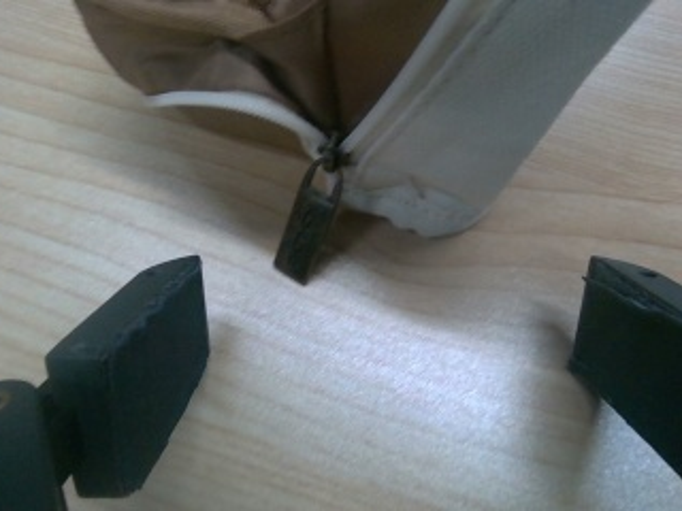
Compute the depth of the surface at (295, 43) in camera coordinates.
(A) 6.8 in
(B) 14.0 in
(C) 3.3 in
(C)
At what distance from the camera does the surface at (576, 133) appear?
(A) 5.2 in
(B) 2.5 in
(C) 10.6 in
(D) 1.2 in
(A)
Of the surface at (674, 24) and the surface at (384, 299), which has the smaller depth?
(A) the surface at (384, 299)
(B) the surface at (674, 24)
(A)
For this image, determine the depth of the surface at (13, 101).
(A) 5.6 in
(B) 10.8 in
(A)
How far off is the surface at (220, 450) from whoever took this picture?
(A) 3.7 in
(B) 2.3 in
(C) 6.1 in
(A)
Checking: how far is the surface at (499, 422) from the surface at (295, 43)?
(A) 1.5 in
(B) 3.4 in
(B)
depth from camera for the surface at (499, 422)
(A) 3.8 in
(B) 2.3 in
(A)
